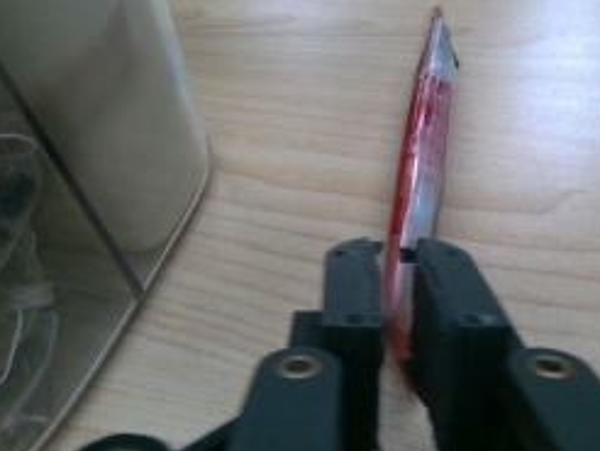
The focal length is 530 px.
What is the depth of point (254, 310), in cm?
15.4
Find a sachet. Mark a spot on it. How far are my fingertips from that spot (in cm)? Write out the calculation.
Where the fingertips would meet: pixel (392, 281), depth ≈ 11.2 cm
Sachet: pixel (420, 142), depth ≈ 17.4 cm
Ahead = object depth - fingertip depth = 17.4 - 11.2 = 6.2 cm
Right of the fingertips ≈ 1.4 cm
Down from the fingertips ≈ -4.2 cm
Total distance = sqrt(ahead^2 + right^2 + down^2) = sqrt(6.2^2 + 1.4^2 + (-4.2)^2) = 7.6 cm
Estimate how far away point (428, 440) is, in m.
0.126
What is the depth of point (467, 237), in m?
0.164
